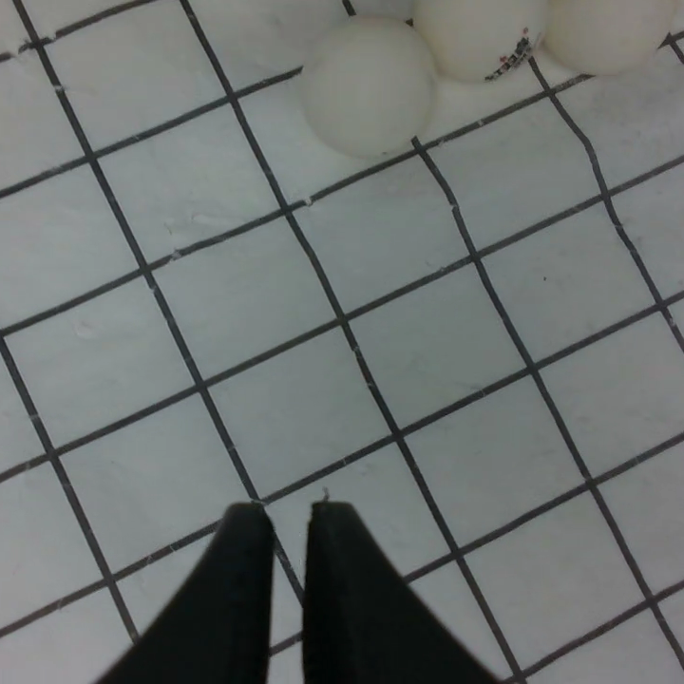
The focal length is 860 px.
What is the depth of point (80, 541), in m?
0.25
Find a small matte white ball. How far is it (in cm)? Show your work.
Pixel: (368, 84)
Endpoints: (310, 126), (427, 48)
Size in pixels = sqrt((427 - 310)^2 + (126 - 48)^2) = 141 px
True size ≈ 4.2 cm
Distance = focal length * true size / size in pixels = 860 * 4.2 / 141 = 25.6 cm
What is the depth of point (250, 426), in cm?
26.1
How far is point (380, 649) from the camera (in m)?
0.08
